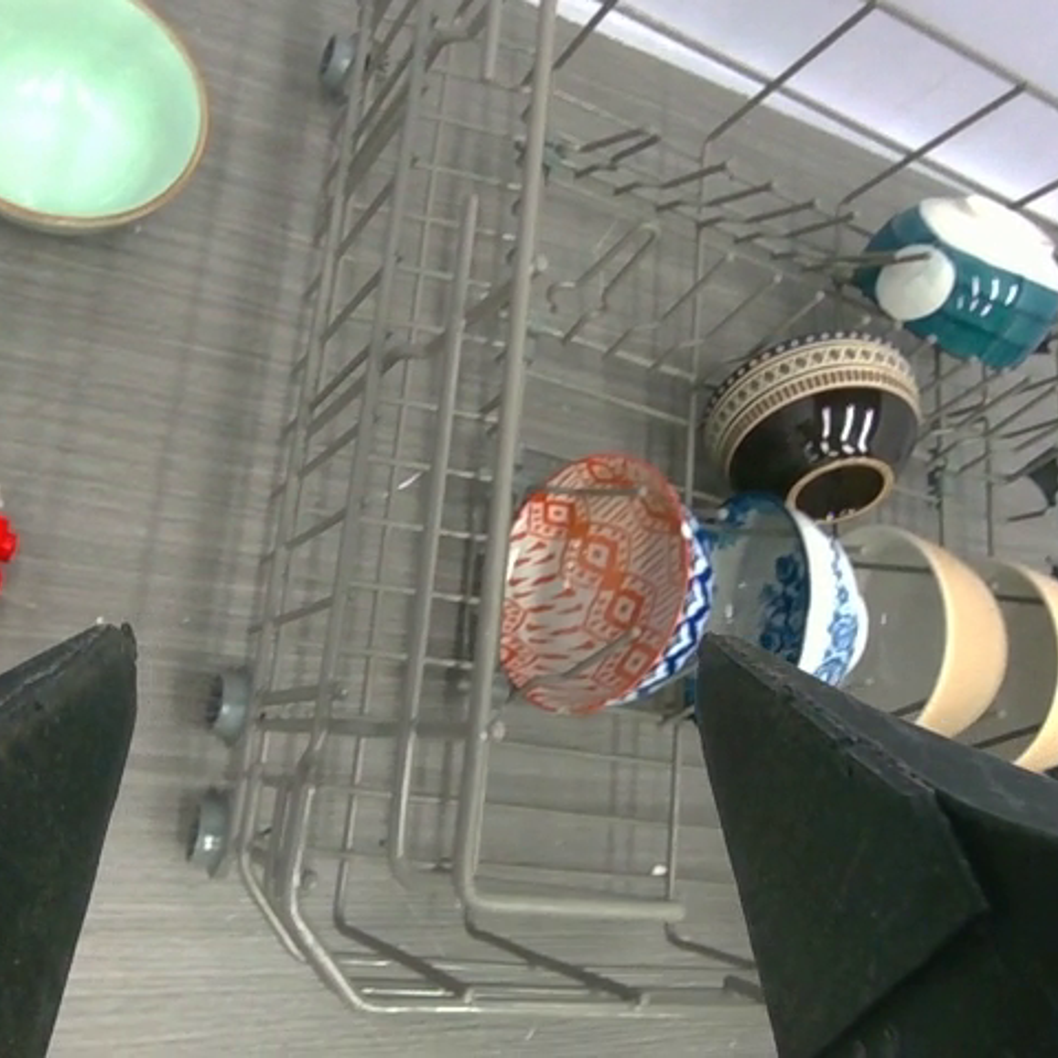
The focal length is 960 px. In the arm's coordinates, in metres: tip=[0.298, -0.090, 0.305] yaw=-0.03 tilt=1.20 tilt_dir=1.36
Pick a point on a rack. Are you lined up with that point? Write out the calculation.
Rack: at (569, 247)
Going straight down, the gripper lands at: (129, 754)
Gap right in the image ≈ 0.216 m
Gap up in the image ≈ 0.292 m
Image right, in the arm's axes = (cos(yaw), sin(yaw)) = (cos(-0.03), sin(-0.03)) = (1.000, -0.030)
Image up, in the arm's axes = (-sin(yaw), cos(yaw)) = (0.030, 1.000)
Move = gap right × image right + gap up × image up = 0.216 × (1.000, -0.030) + 0.292 × (0.030, 1.000) = (0.225, 0.286) m
Goal = tip + move = (0.298, -0.090) + (0.225, 0.286) = (0.523, 0.196) m
Distance to move = √(0.225² + 0.286²) = 0.364 m
Lined up (within 0.02 m)? 0.364 ≥ 0.02, so no
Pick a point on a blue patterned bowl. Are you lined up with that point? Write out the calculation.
Blue patterned bowl: at (790, 605)
Going straight down, the gripper lands at: (129, 754)
Gap right in the image ≈ 0.260 m
Gap up in the image ≈ 0.066 m
Image right, in the arm's axes = (cos(yaw), sin(yaw)) = (cos(-0.03), sin(-0.03)) = (1.000, -0.030)
Image up, in the arm's axes = (-sin(yaw), cos(yaw)) = (0.030, 1.000)
Move = gap right × image right + gap up × image up = 0.260 × (1.000, -0.030) + 0.066 × (0.030, 1.000) = (0.262, 0.058) m
Goal = tip + move = (0.298, -0.090) + (0.262, 0.058) = (0.560, -0.032) m
Distance to move = √(0.262² + 0.058²) = 0.268 m
Lined up (within 0.02 m)? 0.268 ≥ 0.02, so no
